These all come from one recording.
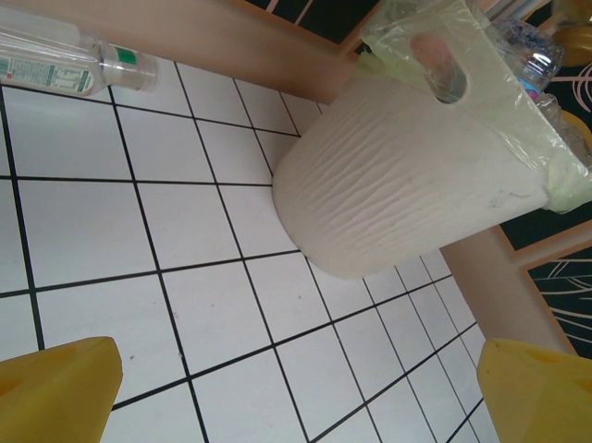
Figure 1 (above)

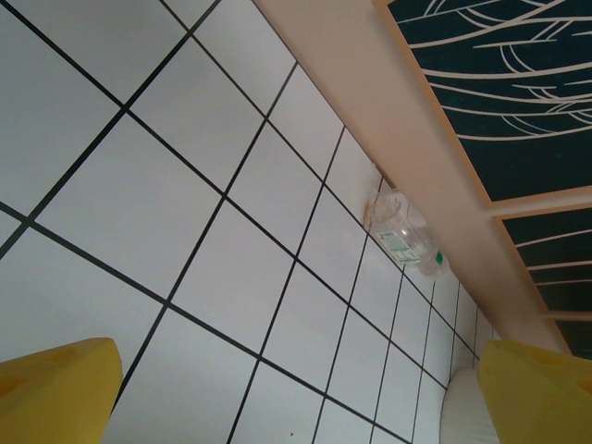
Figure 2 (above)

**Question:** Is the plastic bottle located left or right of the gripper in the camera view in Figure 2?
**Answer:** Right.

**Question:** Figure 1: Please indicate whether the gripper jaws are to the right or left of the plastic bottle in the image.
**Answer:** Right.

